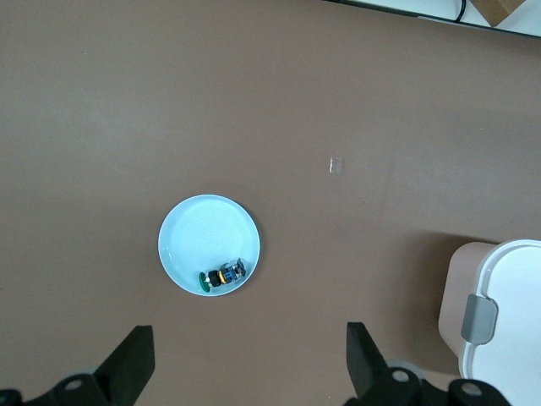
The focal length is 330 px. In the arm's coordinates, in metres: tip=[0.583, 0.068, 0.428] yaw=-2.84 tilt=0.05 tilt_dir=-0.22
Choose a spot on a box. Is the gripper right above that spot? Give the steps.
Box: at (503, 313)
Going straight down, the gripper lands at: (278, 225)
Error right in the image ~ 0.308 m
Error up in the image ~ -0.105 m
Image right, in the arm's axes = (cos(yaw), sin(yaw)) = (cos(-2.84), sin(-2.84)) = (-0.955, -0.297)
Image up, in the arm's axes = (-sin(yaw), cos(yaw)) = (0.297, -0.955)
Move = error right * image right + error up * image up = 0.308 * (-0.955, -0.297) + (-0.105) * (0.297, -0.955) = (-0.325, 0.009) m
Target = tip + move = (0.583, 0.068) + (-0.325, 0.009) = (0.258, 0.077) m
Distance to move = sqrt((-0.325)**2 + 0.009**2) = 0.325 m
Lined up (within 0.02 m)? 0.325 >= 0.02, so no
